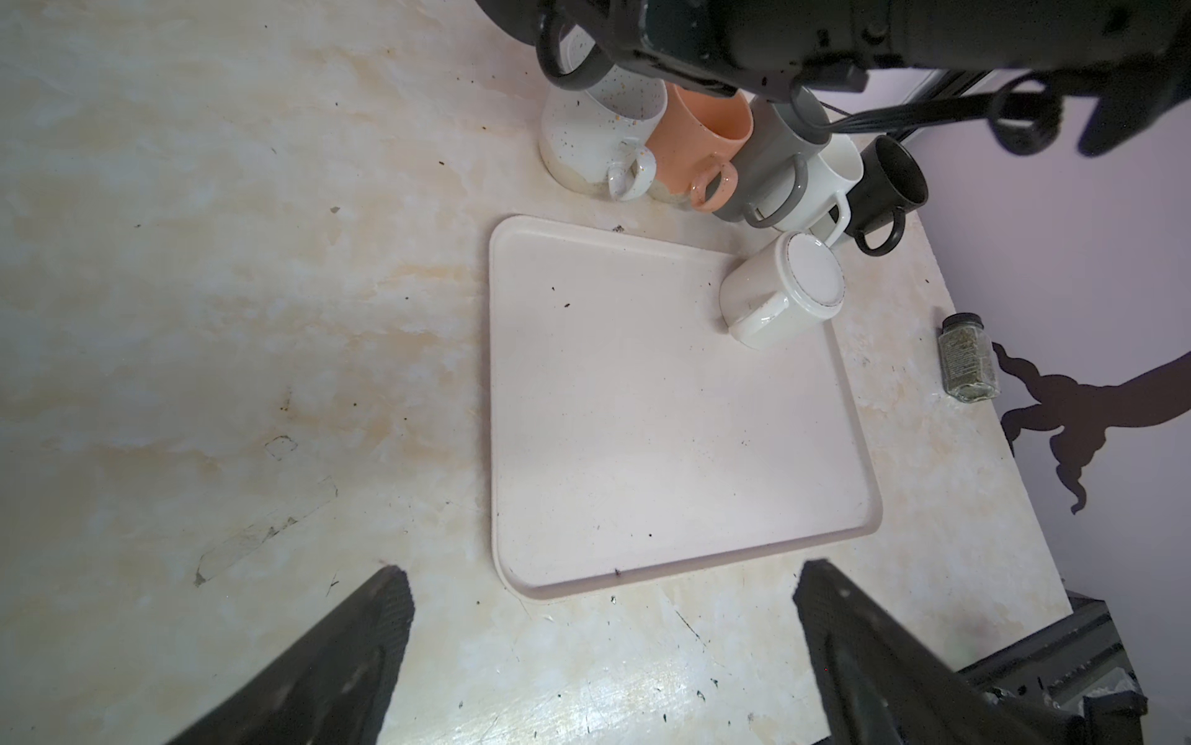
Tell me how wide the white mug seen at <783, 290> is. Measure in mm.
Probably around 77 mm.
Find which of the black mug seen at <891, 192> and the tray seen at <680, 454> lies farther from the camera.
The black mug.
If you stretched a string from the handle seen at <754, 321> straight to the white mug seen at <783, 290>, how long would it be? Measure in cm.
3.4 cm or so.
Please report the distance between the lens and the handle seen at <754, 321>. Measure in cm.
Close to 36.9 cm.
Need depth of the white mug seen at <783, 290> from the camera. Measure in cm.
Maybe 35.6 cm.
